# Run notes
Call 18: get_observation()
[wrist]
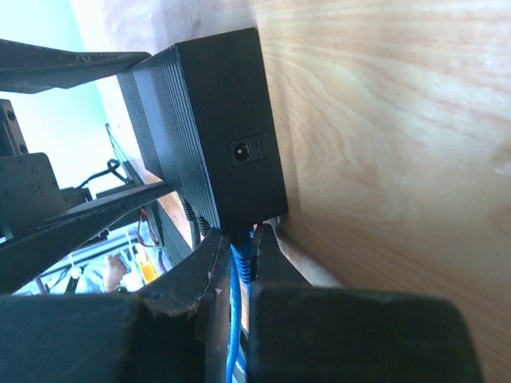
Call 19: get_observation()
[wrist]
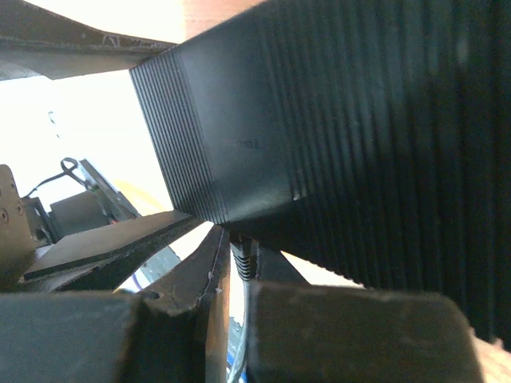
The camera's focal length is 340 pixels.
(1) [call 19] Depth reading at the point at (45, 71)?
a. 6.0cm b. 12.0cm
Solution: b.
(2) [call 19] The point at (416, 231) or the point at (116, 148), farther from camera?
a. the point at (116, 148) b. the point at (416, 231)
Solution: a.
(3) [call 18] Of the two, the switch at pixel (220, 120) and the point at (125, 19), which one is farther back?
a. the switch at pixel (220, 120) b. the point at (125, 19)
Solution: b.
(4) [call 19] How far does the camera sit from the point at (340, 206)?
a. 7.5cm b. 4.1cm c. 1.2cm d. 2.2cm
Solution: a.
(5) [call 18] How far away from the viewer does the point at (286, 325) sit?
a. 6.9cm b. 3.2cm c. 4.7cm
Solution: b.
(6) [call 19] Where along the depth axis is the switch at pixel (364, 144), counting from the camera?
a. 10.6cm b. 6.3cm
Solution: b.
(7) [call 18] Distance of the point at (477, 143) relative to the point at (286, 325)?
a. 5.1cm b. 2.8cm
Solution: a.
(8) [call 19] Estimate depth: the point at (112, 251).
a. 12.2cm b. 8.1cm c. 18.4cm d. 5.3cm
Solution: a.
